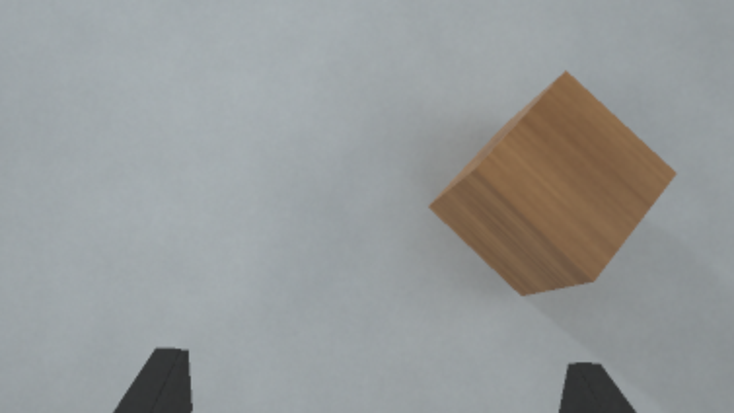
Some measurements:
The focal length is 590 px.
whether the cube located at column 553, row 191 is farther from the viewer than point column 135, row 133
No
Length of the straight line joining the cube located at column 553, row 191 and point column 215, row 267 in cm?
The actual distance between the cube located at column 553, row 191 and point column 215, row 267 is close to 12.5 centimeters.
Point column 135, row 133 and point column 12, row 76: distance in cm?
Measured in 3D, the distance from point column 135, row 133 to point column 12, row 76 is 5.1 centimeters.
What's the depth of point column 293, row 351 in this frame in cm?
Point column 293, row 351 lies at roughly 22.0 centimeters from the camera.
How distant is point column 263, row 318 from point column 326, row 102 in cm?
Straight-line distance, point column 326, row 102 to point column 263, row 318: 9.2 centimeters.
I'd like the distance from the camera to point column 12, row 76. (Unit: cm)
From where the picture was taken, point column 12, row 76 is about 22.3 centimeters away.
